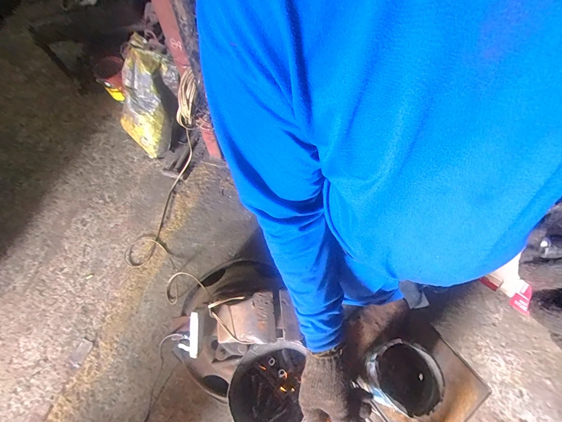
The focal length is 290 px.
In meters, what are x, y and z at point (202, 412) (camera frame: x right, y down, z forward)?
(-0.328, 0.841, 1.211)

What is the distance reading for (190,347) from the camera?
831 millimetres

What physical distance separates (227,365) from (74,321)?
2.726 feet

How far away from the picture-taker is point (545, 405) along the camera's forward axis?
4.027 feet

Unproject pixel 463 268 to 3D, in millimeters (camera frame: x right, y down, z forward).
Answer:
(230, 73, 367)

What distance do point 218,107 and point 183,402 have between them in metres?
1.34

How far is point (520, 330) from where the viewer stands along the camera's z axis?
1325 millimetres

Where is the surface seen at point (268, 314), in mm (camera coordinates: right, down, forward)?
(-32, 266, 748)

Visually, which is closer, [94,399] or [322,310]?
[322,310]

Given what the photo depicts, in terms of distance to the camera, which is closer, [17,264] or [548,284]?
[548,284]

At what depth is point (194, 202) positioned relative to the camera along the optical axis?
159.1cm

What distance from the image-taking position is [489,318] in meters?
1.36

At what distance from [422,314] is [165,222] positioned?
1.26 m

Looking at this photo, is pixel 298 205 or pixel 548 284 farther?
pixel 298 205

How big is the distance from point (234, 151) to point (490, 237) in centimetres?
30.0

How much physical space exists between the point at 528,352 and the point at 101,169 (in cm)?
244.1

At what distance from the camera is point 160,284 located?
139.9 cm

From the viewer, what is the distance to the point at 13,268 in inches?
57.39

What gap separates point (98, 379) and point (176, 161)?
115.1 centimetres

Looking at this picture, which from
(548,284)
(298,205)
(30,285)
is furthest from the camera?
(30,285)

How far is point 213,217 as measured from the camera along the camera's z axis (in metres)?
1.56

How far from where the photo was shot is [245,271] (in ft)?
3.98

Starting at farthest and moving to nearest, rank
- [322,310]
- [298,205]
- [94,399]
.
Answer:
[94,399] → [322,310] → [298,205]
